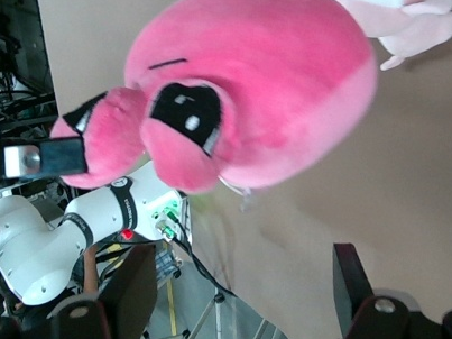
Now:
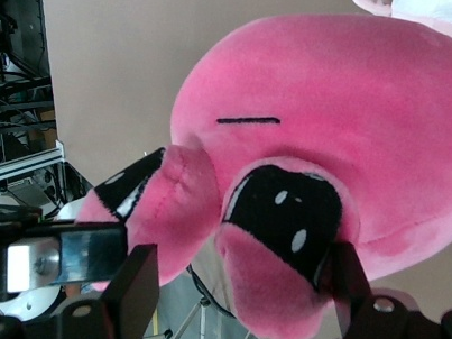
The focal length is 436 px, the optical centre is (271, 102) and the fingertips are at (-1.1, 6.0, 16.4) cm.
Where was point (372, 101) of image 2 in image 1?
[250, 39]
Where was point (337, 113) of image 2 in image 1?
[224, 50]
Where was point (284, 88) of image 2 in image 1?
[189, 38]
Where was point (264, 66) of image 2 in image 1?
[177, 26]
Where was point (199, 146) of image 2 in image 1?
[137, 88]
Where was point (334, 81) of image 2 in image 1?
[223, 29]
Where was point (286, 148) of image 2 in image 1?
[190, 75]
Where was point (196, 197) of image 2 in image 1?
[130, 116]
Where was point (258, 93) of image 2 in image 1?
[173, 44]
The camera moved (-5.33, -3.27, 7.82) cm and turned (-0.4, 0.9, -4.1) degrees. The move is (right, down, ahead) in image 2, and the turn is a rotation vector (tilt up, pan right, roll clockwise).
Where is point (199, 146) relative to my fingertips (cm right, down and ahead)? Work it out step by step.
Same point in image 1: (137, 88)
Lens distortion: small
Corrected for the turn = (137, 88) rotated by (0.4, -0.9, 4.1) degrees = (131, 75)
Disparity in y = 75 - 146 = -71 px
Pixels from centre = 75 - 102 = -27 px
Depth = (focal length * move down - pixels from centre * move ahead) / disparity = (436 * (-3.27) - (-27) * 7.82) / (-71) = (-1425.72 - (-211.14)) / (-71) = -1214.58 / (-71) = 17.1 cm
Right of the camera = (x - centre x) * depth / focal length = (199 - 271) * 17.1 / 436 = -2.8 cm
Down from the camera = (y - centre y) * depth / focal length = (146 - 102) * 17.1 / 436 = 1.7 cm
Offset = (right, down, depth) - fingertips = (-2.8, 1.7, 17.1) - (-1.1, 6.0, 16.4) = (-1.7, -4.3, 0.7) cm
If I closed now, would that point be between the fingertips? no
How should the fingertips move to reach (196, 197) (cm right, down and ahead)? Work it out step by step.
Same point in image 1: (130, 116)
Lens distortion: small
Corrected for the turn = (130, 116) rotated by (0.4, -0.9, 4.1) degrees = (122, 103)
Disparity in y = 103 - 197 = -94 px
Pixels from centre = 103 - 102 = 1 px
Depth = (focal length * move down - pixels from centre * move ahead) / disparity = (436 * (-3.27) - 1 * 7.82) / (-94) = (-1425.72 - 7.82) / (-94) = -1433.54 / (-94) = 15.3 cm
Right of the camera = (x - centre x) * depth / focal length = (196 - 271) * 15.3 / 436 = -2.6 cm
Down from the camera = (y - centre y) * depth / focal length = (197 - 102) * 15.3 / 436 = 3.3 cm
Offset = (right, down, depth) - fingertips = (-2.6, 3.3, 15.3) - (-1.1, 6.0, 16.4) = (-1.5, -2.7, -1.1) cm
If I closed now, would that point be between the fingertips? no
